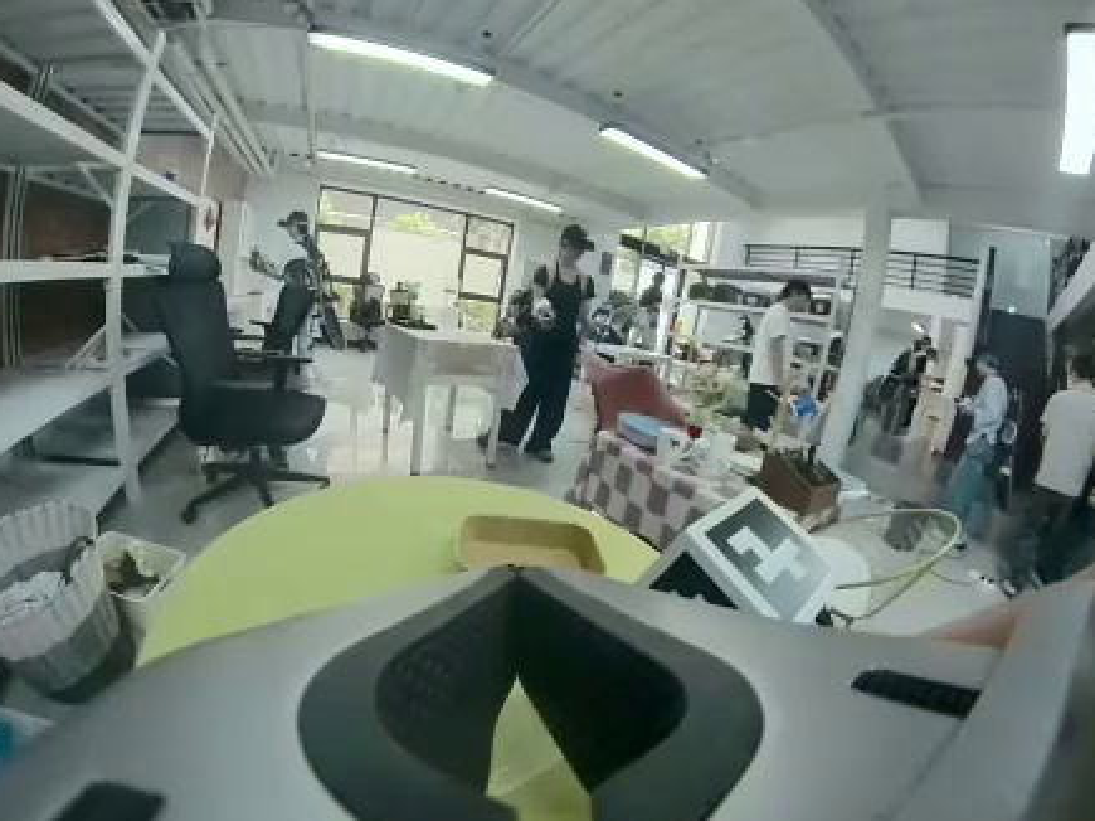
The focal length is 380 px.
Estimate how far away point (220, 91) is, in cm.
222.8
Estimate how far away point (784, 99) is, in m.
2.104
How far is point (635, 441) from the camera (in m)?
1.200
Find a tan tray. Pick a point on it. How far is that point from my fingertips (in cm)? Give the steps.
Where the fingertips would meet: at (538, 561), depth ≈ 11.0 cm
Tan tray: at (489, 540), depth ≈ 47.4 cm
Forward = object depth - fingertip depth = 47.4 - 11.0 = 36.4 cm
Right of the fingertips ≈ -3.8 cm
Down from the fingertips ≈ 14.7 cm
Straight-line distance = √(forward² + right² + down²) = √(36.4² + (-3.8)² + 14.7²) = 39.4 cm
